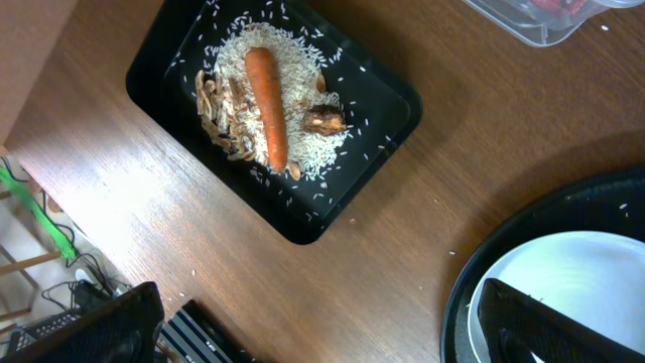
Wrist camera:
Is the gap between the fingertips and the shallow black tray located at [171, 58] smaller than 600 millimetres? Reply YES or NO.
YES
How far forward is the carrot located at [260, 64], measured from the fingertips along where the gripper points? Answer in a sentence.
The approach-axis offset between the TCP and the carrot located at [260, 64] is 26.6 centimetres.
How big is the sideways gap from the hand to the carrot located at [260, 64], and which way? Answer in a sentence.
The arm's lateral step to align the jaws with the carrot located at [260, 64] is 6.2 centimetres left.
